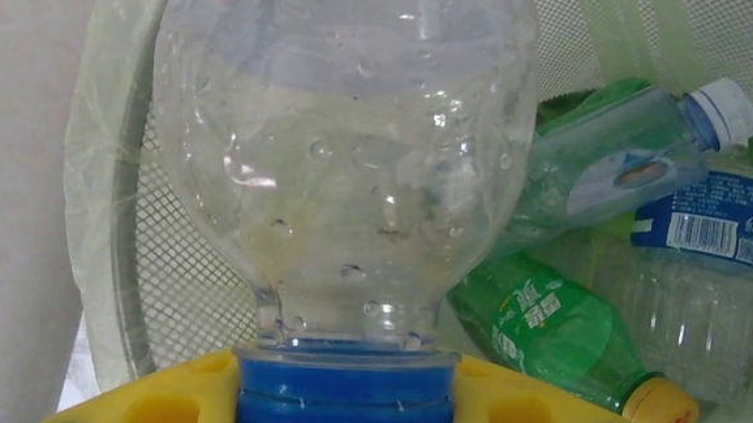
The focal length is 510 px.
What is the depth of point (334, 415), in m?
0.064
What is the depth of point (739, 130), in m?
0.245
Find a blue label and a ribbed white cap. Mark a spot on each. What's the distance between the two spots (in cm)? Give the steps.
Blue label: pixel (709, 219), depth: about 26.2 cm
Ribbed white cap: pixel (726, 104), depth: about 24.8 cm
Gap across the image: about 5.7 cm
Depth gap = 26.2 - 24.8 = 1.4 cm
Straight-line distance = sqrt(gap across the image^2 + depth gap^2) = sqrt(5.7^2 + 1.4^2) = 5.9 cm
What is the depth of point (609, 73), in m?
0.329
